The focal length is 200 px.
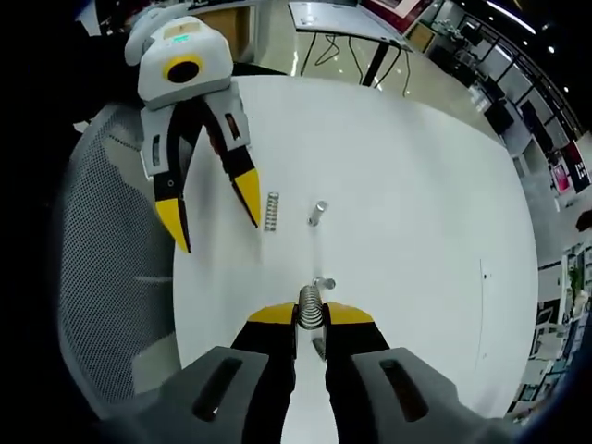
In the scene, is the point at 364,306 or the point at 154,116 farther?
the point at 364,306

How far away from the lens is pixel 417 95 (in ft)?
5.183

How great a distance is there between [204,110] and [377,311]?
1.023 ft

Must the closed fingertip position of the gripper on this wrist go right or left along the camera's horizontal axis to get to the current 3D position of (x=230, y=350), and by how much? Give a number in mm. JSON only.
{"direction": "left", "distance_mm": 31}

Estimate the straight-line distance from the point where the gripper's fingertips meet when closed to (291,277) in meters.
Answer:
0.119

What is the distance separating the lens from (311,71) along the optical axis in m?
1.502

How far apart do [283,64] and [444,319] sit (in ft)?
7.451

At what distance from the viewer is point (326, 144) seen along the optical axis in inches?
12.56

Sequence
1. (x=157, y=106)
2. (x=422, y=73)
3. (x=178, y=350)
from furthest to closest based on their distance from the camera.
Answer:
(x=422, y=73), (x=178, y=350), (x=157, y=106)

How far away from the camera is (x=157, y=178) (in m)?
0.122

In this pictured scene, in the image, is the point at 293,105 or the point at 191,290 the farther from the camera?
the point at 293,105

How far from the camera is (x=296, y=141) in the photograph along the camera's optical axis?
0.314 m

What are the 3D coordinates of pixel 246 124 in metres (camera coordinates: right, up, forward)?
(-0.049, 0.082, 0.149)

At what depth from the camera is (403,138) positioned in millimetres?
359

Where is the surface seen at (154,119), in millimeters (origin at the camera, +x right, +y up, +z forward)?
(-120, 81, 108)

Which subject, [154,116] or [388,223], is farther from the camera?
[388,223]

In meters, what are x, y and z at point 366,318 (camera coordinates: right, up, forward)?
(0.031, -0.048, 0.083)

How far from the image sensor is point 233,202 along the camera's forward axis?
0.265 m

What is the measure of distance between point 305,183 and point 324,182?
0.094 ft

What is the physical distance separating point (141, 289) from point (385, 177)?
426mm

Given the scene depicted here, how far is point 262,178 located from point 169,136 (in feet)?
0.551

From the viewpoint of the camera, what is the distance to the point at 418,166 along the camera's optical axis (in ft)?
1.111

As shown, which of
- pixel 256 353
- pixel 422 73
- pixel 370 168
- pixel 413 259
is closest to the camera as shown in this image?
pixel 256 353

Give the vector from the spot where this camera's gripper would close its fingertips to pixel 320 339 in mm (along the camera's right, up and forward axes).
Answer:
(18, -93, 91)

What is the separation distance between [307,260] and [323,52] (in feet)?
7.951

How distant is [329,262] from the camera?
0.837 ft

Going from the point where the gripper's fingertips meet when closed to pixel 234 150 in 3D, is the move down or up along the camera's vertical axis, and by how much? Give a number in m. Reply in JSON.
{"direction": "up", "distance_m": 0.119}
